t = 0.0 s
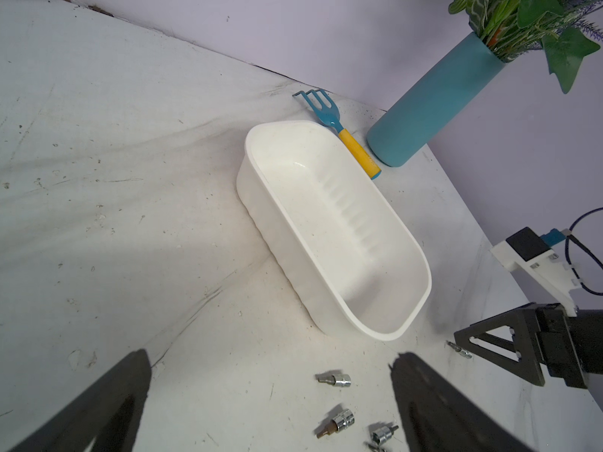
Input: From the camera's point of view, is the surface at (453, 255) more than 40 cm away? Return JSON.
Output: {"value": true}
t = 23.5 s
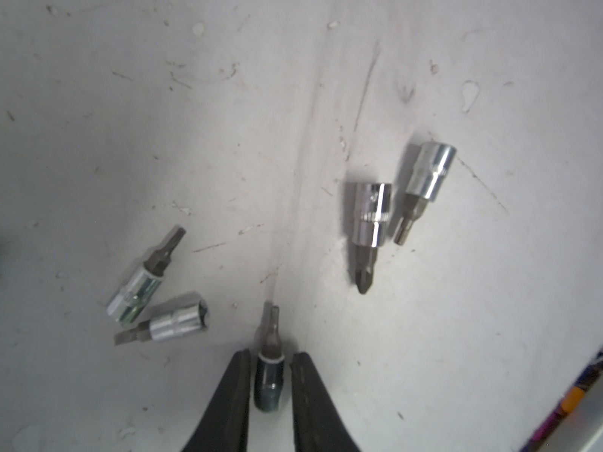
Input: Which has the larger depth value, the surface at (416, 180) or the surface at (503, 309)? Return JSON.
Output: {"value": "surface at (503, 309)"}
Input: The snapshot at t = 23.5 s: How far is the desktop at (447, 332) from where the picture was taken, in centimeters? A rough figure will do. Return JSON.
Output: {"value_cm": 11}
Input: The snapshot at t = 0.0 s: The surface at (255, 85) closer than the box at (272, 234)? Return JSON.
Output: {"value": false}
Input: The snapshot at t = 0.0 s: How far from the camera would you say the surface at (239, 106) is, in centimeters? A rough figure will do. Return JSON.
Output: {"value_cm": 38}
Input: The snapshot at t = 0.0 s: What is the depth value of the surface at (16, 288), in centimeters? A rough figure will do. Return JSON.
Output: {"value_cm": 16}
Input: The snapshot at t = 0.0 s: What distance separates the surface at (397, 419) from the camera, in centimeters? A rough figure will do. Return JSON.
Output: {"value_cm": 28}
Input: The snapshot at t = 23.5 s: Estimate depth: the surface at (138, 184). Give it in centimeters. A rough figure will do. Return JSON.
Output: {"value_cm": 8}
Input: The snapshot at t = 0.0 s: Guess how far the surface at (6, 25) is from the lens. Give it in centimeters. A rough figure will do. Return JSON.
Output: {"value_cm": 24}
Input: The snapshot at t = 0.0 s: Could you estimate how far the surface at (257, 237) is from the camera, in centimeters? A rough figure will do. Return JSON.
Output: {"value_cm": 29}
